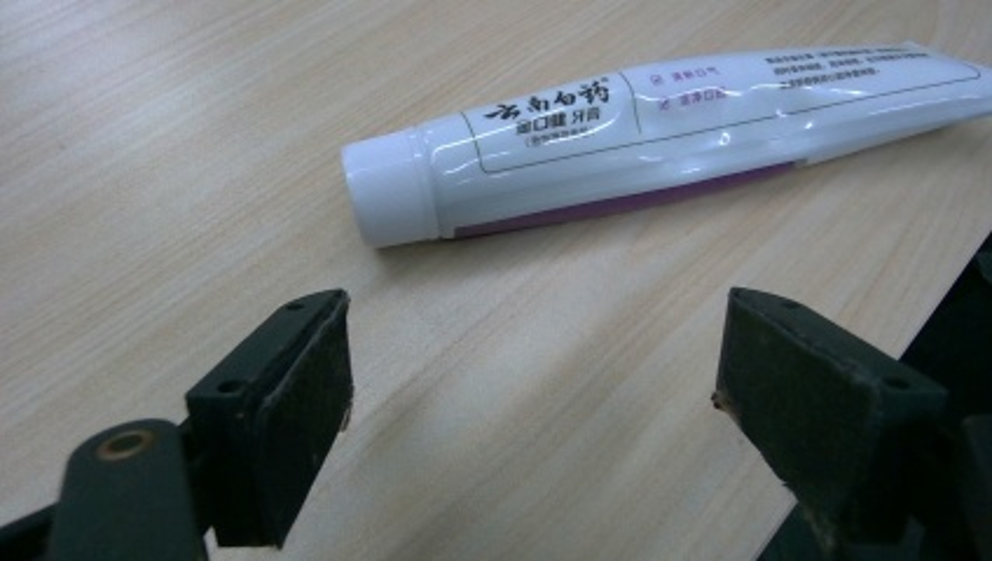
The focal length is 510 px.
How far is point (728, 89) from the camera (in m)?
0.136
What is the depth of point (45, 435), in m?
0.115
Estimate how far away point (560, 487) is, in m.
0.113
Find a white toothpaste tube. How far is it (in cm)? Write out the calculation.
Pixel: (581, 150)
Edges: (652, 64), (685, 196)
Size in the image = sqrt((685 - 652)**2 + (196 - 64)**2) = 136 px
Actual size ~ 3.7 cm
Distance = focal length * actual size / size in the image = 510 * 3.7 / 136 = 13.9 cm
